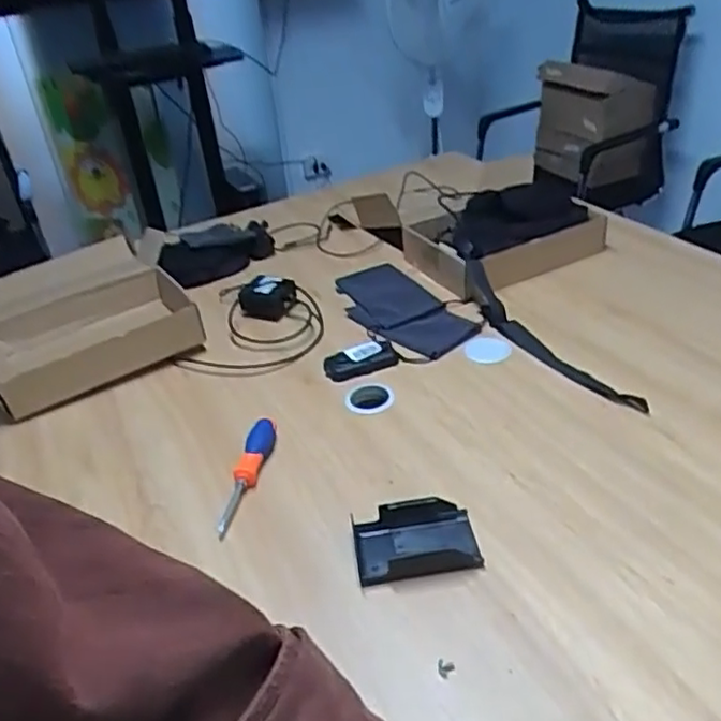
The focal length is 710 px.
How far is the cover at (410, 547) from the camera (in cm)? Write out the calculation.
Edge pixels: (354, 548), (472, 528)
Actual span ~ 12.7 cm
Span in the image = sqrt((472 - 354)**2 + (548 - 528)**2) = 120 px
Depth = focal length * actual span / span in the image = 710 * 12.7 / 120 = 75.1 cm
